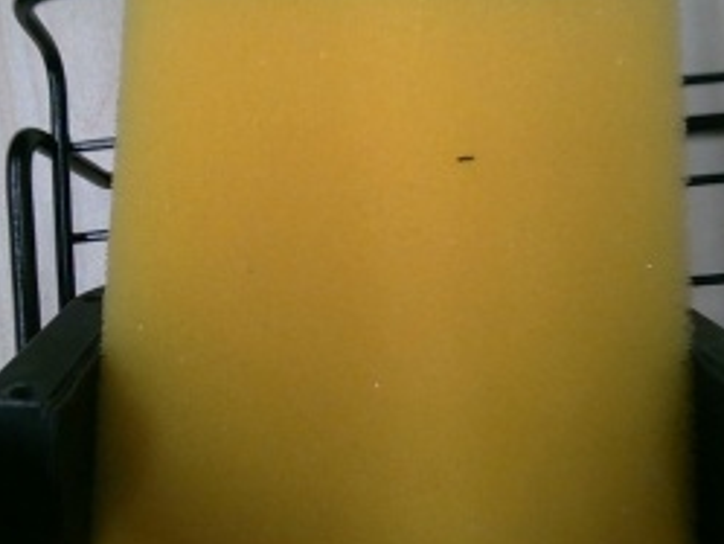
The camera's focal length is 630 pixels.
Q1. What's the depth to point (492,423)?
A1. about 66 mm

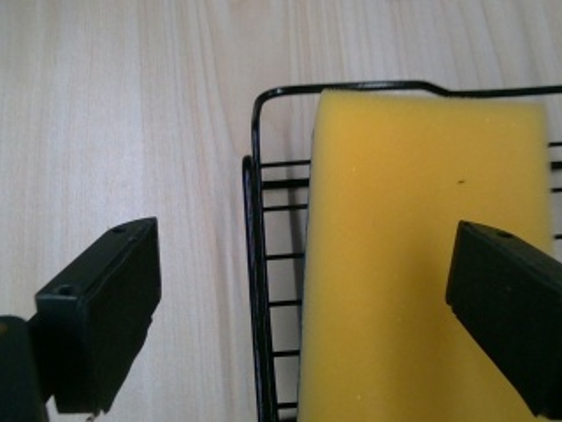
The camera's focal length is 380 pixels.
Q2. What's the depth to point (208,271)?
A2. about 175 mm

